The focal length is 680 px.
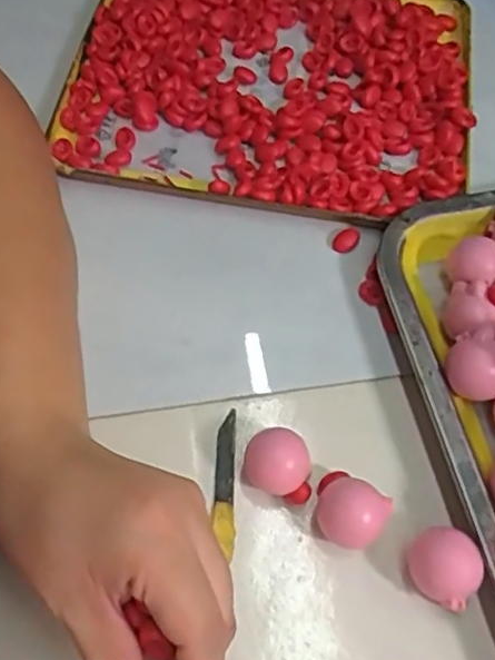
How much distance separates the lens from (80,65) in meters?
0.429

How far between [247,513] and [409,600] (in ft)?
0.259

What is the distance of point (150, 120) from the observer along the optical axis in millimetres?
416

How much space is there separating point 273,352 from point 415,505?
0.099 metres

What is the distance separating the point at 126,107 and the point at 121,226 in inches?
3.63

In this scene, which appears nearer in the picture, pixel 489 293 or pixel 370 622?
pixel 370 622

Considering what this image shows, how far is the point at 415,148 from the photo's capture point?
1.351 ft

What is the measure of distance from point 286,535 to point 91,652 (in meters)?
0.107

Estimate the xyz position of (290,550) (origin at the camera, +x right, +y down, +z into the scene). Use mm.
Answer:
(19, 99, 313)

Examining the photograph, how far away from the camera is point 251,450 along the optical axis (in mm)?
311

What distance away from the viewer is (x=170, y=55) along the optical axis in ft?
1.433

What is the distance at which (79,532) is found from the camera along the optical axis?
22.7cm

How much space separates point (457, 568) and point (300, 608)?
0.227 ft

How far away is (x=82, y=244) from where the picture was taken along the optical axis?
37.3cm

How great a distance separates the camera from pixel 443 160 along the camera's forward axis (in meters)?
0.406

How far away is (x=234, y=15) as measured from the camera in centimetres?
46.5

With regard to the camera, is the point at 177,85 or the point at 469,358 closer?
the point at 469,358

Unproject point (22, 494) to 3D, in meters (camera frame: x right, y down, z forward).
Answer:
(-0.080, 0.059, 0.243)

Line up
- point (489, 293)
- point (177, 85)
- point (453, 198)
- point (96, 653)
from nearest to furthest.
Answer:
point (96, 653)
point (489, 293)
point (453, 198)
point (177, 85)

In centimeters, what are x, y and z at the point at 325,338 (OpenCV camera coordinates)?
(4.0, 0.4, 35.7)

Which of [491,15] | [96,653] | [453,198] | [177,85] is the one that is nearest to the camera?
[96,653]

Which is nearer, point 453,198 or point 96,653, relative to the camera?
point 96,653
